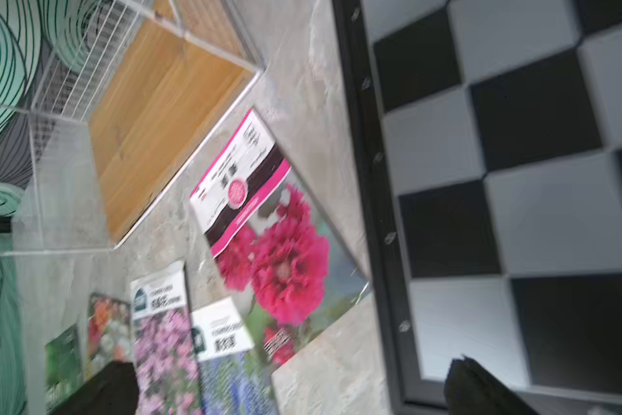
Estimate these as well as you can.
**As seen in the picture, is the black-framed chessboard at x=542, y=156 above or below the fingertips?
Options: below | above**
above

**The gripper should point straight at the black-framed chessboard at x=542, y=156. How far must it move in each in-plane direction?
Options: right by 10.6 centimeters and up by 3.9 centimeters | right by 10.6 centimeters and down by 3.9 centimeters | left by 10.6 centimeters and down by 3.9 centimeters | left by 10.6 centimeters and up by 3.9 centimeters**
right by 10.6 centimeters and up by 3.9 centimeters

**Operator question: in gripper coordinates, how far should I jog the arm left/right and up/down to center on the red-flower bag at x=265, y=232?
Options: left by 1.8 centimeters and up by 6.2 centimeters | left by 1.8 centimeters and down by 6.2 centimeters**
left by 1.8 centimeters and down by 6.2 centimeters

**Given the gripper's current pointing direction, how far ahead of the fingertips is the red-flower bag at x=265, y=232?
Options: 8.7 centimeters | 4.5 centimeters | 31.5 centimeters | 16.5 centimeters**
16.5 centimeters

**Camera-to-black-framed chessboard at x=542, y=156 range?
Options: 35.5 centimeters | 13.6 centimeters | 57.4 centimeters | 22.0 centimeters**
13.6 centimeters

